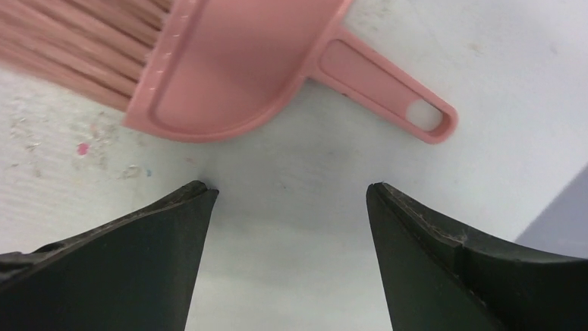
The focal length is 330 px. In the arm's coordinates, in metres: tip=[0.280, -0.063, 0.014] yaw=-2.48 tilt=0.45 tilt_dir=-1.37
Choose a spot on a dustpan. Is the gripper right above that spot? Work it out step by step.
Dustpan: at (253, 38)
Where the gripper would land: (283, 178)
Offset right in the image ≈ -0.012 m
Offset up in the image ≈ 0.065 m
Image right, in the arm's axes = (cos(yaw), sin(yaw)) = (cos(-2.48), sin(-2.48)) = (-0.789, -0.614)
Image up, in the arm's axes = (-sin(yaw), cos(yaw)) = (0.614, -0.789)
Move = offset right × image right + offset up × image up = -0.012 × (-0.789, -0.614) + 0.065 × (0.614, -0.789) = (0.049, -0.044) m
Goal = tip + move = (0.280, -0.063) + (0.049, -0.044) = (0.329, -0.107) m
Distance to move = √(0.049² + (-0.044)²) = 0.066 m
Lined up (within 0.02 m)? 0.066 ≥ 0.02, so no
